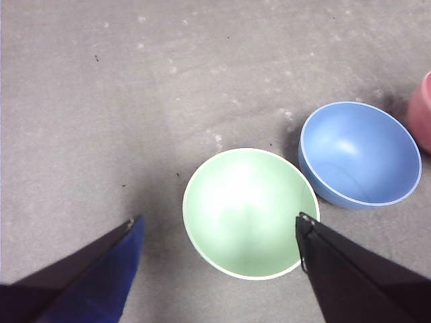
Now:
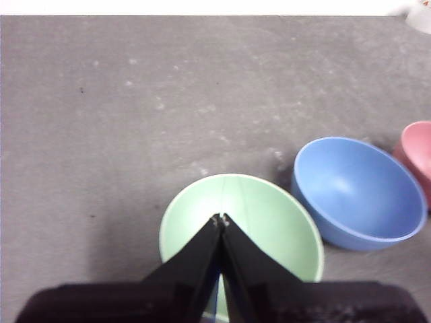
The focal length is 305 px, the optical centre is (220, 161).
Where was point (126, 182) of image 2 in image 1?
[148, 152]
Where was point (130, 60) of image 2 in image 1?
[140, 18]
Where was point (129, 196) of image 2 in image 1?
[153, 166]
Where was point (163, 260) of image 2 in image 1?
[186, 230]
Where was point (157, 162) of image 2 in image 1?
[174, 131]
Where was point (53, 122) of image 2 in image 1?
[76, 95]
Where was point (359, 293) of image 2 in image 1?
on the gripper
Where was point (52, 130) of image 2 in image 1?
[77, 104]
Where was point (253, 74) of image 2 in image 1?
[265, 23]
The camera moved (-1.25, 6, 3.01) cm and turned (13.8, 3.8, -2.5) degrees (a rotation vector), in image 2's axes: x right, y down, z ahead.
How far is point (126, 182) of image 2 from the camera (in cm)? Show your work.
Same point in image 1: (148, 152)
Lens distortion: small
Corrected for the turn = (148, 152) rotated by (-13.8, -3.8, 2.5) degrees = (123, 223)
Parallax in y = 223 - 182 = 41 px
Pixels from centre = 223 - 161 = 62 px
Depth = (focal length · move down - pixels from centre · move ahead) / parallax = (305 · 6 - 62 · 3.01) / 41 = (1830 - 186.62) / 41 = 1643.38 / 41 = 40.1 cm
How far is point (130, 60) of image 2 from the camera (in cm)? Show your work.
Same point in image 1: (140, 18)
Lens distortion: small
Corrected for the turn = (140, 18) rotated by (-13.8, -3.8, 2.5) degrees = (130, 95)
Parallax in y = 95 - 60 = 35 px
Pixels from centre = 95 - 161 = -66 px
Depth = (focal length · move down - pixels from centre · move ahead) / parallax = (305 · 6 - (-66) · 3.01) / 35 = (1830 - (-198.66)) / 35 = 2028.66 / 35 = 58.0 cm
